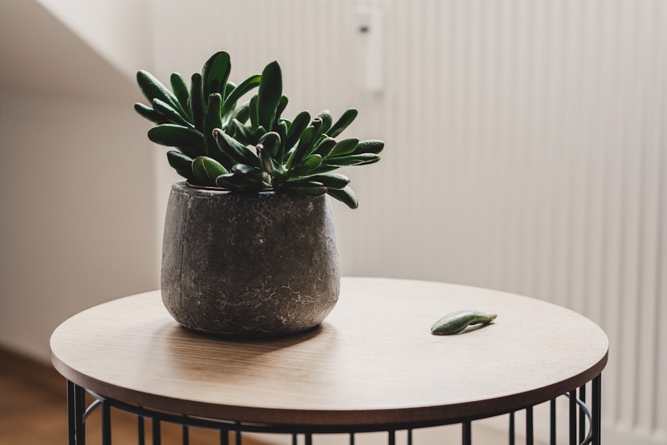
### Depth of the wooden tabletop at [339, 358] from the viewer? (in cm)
79.5 cm

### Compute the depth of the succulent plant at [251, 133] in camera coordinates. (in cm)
82.9 cm

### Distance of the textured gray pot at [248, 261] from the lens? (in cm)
81.0 cm

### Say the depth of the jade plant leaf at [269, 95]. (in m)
0.812 m

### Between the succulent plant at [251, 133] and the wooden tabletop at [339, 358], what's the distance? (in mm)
179 mm

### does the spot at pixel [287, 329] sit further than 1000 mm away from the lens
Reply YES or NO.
NO

